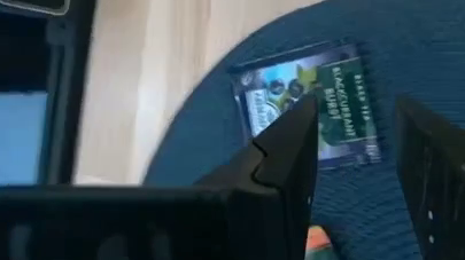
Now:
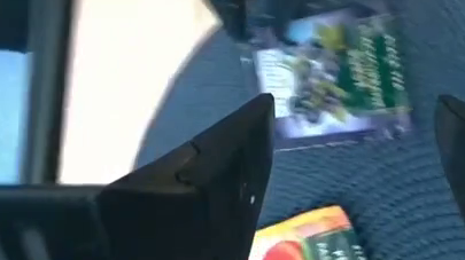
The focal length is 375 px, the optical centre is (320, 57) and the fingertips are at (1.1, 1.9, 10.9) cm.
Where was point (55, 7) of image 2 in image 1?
[72, 55]
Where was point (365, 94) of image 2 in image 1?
[340, 126]
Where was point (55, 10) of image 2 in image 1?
[71, 58]
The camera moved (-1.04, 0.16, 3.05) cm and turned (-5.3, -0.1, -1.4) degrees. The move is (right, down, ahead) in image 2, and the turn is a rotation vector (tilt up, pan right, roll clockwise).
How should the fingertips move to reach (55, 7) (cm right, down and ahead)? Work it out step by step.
In image 1: (72, 55)
Lens distortion: small
Corrected for the turn = (72, 55) rotated by (5.3, 0.1, 1.4) degrees = (72, 14)
Shift in x = 72 - 55 = 17 px
Pixels from centre = 72 - 320 = -248 px
Depth = (focal length * move right - pixels from centre * move ahead) / shift = (375 * (-1.04) - (-248) * 3.05) / 17 = (-390 - (-756.4)) / 17 = 366.4 / 17 = 21.6 cm
Right of the camera: about -15.5 cm
Down from the camera: about -2.9 cm
From the fingertips = (right, down, depth) - fingertips = (-15.5, -2.9, 21.6) - (1.1, 1.9, 10.9) = (-16.6, -4.8, 10.7) cm
If I closed now, would that point be between the fingertips? no
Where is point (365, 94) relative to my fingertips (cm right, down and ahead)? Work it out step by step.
In image 1: (340, 126)
Lens distortion: small
Corrected for the turn = (340, 126) rotated by (5.3, 0.1, 1.4) degrees = (339, 91)
Shift in x = 339 - 365 = -26 px
Pixels from centre = 339 - 320 = 19 px
Depth = (focal length * move right - pixels from centre * move ahead) / shift = (375 * (-1.04) - 19 * 3.05) / (-26) = (-390 - 57.95) / (-26) = -447.95 / (-26) = 17.2 cm
Right of the camera = (x - centre x) * depth / focal length = (365 - 320) * 17.2 / 375 = 2.1 cm
Down from the camera = (y - centre y) * depth / focal length = (94 - 57) * 17.2 / 375 = 1.7 cm
From the fingertips = (right, down, depth) - fingertips = (2.1, 1.7, 17.2) - (1.1, 1.9, 10.9) = (1.0, -0.2, 6.3) cm
If I closed now, would that point be between the fingertips? no
